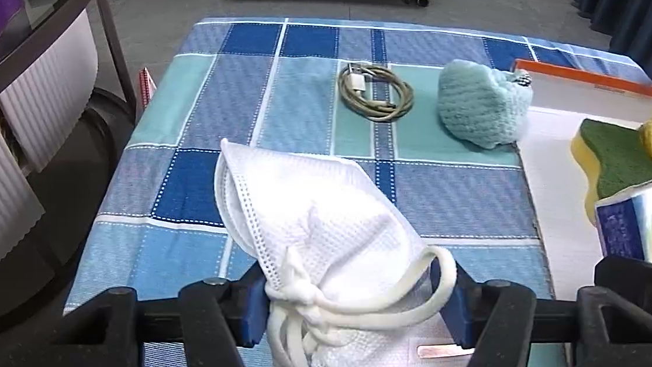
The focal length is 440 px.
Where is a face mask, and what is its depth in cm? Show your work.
Position in the image: (313, 226)
Edges: (258, 262), (454, 258)
Size in the image = √((454 - 258)² + (262 - 258)²) = 196 px
Real size ≈ 5.5 cm
Depth = focal length · real size / size in the image = 440 · 5.5 / 196 = 12.3 cm
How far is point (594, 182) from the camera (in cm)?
32.2
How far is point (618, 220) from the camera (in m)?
0.15
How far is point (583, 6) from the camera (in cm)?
149.0
